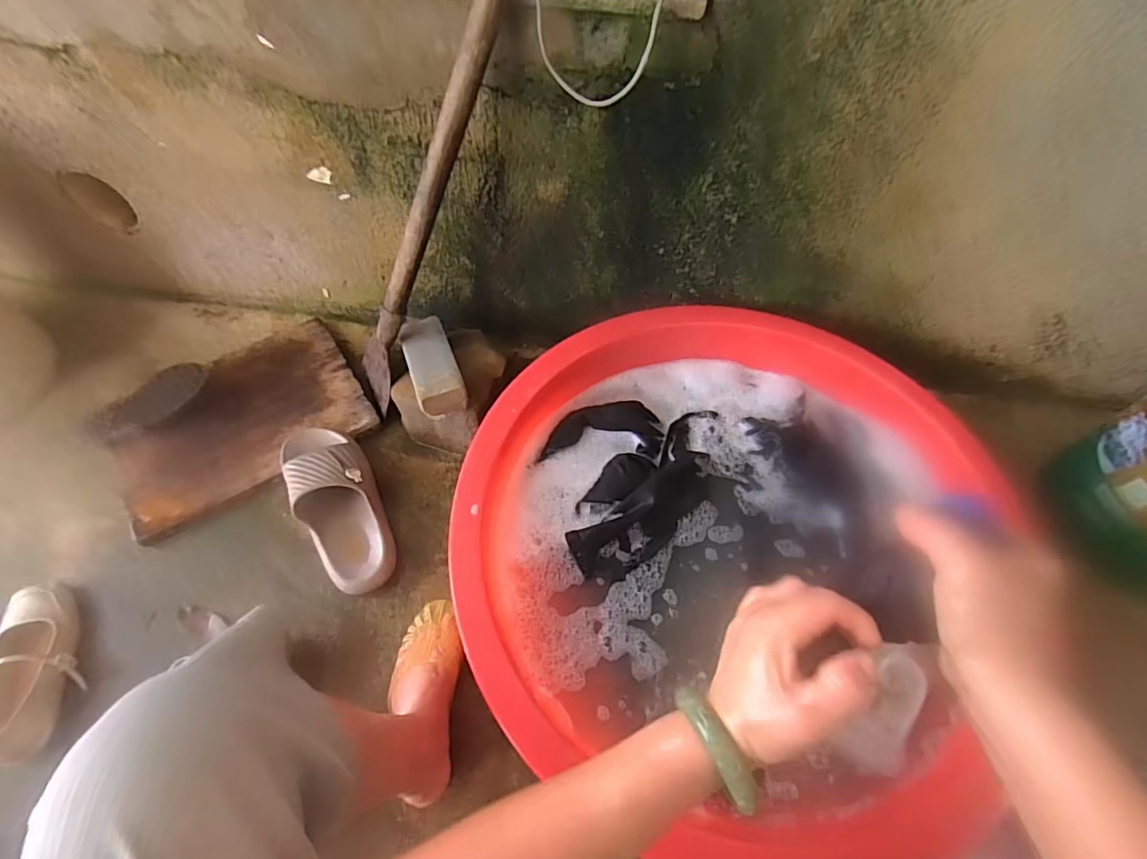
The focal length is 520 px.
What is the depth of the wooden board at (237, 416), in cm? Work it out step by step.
Edge pixels: (118, 478), (345, 357)
Actual size across the view ≈ 41.7 cm
Apparent size = √((345 − 118)² + (478 − 357)²) = 257 px
Distance from the camera = focal length × actual size / apparent size = 520 × 41.7 / 257 = 84.4 cm
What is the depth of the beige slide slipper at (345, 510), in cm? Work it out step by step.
Edge pixels: (310, 427), (366, 594)
Actual size across the view ≈ 25.3 cm
Apparent size = √((366 − 310)² + (594 − 427)²) = 176 px
Distance from the camera = focal length × actual size / apparent size = 520 × 25.3 / 176 = 74.8 cm
